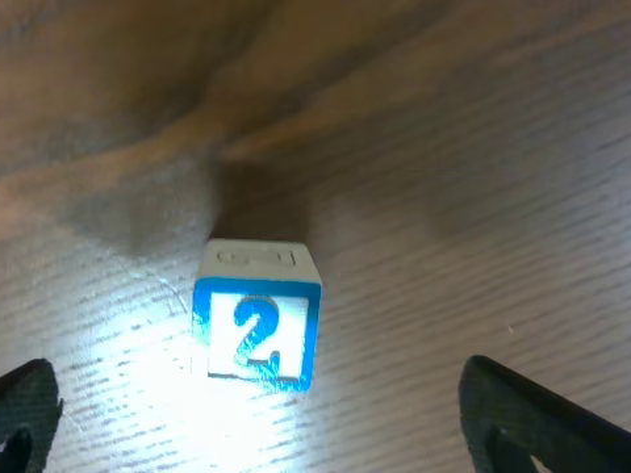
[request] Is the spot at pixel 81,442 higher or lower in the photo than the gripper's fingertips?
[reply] Lower.
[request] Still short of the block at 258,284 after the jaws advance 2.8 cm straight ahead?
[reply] No.
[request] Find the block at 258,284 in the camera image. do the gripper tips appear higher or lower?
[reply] Lower.
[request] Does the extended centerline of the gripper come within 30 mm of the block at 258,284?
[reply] Yes.
